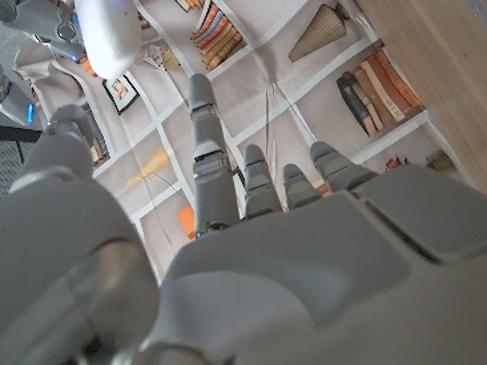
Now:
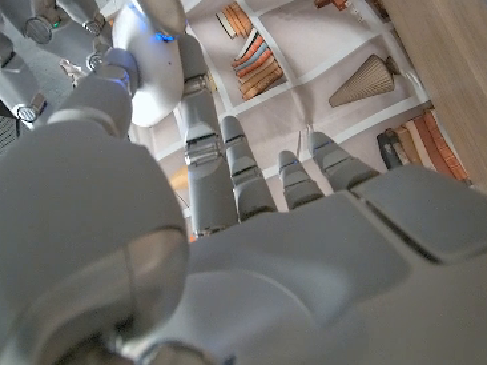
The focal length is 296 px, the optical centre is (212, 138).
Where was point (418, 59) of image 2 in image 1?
[364, 1]
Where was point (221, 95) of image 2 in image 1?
[185, 69]
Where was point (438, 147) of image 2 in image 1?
[392, 80]
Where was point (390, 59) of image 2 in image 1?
[339, 5]
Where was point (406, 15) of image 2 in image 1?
out of view
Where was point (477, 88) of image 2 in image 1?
[416, 15]
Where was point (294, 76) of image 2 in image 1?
[253, 38]
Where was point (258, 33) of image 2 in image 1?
[212, 2]
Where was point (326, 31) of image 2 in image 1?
out of view
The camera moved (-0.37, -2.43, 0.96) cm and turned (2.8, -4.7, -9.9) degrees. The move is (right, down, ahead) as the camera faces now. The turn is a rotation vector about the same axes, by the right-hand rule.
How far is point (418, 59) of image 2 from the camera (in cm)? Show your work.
Same point in image 1: (364, 1)
Lens distortion: small, but non-square pixels can throw off triangulation
Estimated depth ~ 52.3 cm
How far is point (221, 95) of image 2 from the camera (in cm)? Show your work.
Same point in image 1: (185, 69)
Lens distortion: small, but non-square pixels can throw off triangulation
Estimated depth ~ 69.5 cm
